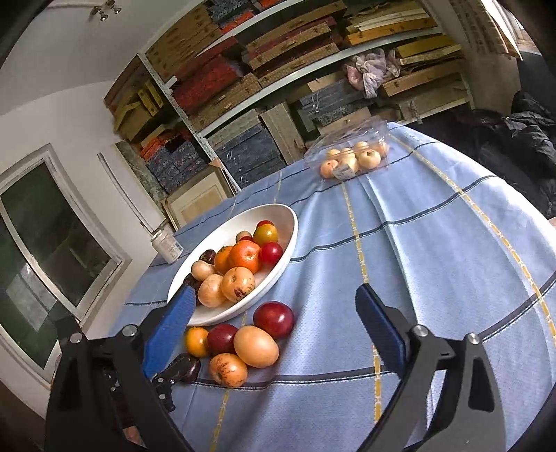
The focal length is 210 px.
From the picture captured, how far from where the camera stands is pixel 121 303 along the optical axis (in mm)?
1070

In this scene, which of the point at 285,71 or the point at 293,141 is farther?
the point at 293,141

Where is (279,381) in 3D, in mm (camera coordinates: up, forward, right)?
(-132, 150, 5)

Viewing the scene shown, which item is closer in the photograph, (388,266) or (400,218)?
(388,266)

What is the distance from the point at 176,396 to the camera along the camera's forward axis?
0.621 feet

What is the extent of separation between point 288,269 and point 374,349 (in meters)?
0.159

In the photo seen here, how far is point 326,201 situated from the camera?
363 millimetres

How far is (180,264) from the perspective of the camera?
20.36 inches

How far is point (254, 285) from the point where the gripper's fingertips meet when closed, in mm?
134

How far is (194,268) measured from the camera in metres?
0.326

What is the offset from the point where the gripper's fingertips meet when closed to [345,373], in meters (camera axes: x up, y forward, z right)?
(-0.081, 0.009, 0.057)

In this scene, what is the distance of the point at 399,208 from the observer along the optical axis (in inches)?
9.69

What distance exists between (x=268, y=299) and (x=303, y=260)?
7.0 cm

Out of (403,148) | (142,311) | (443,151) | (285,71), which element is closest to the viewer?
(443,151)

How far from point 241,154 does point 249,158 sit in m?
0.062

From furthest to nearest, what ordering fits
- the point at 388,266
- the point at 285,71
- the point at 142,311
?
the point at 285,71 > the point at 142,311 > the point at 388,266

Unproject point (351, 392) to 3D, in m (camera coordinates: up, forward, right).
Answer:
(-0.127, 0.121, 0.060)

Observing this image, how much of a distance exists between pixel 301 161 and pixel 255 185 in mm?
163

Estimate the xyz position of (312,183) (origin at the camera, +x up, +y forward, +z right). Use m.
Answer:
(0.099, 0.454, 0.083)

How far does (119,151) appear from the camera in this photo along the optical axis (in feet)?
4.421

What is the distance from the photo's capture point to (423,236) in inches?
7.52

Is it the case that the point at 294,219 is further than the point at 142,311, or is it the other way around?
the point at 142,311

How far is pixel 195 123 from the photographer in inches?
49.52

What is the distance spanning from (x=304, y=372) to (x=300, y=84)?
1.438 metres

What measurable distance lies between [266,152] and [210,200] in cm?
51.6

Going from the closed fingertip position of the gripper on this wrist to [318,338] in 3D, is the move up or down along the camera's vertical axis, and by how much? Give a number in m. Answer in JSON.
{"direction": "down", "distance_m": 0.066}

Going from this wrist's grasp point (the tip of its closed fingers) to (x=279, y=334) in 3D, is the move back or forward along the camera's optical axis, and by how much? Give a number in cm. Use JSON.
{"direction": "forward", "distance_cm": 5.8}
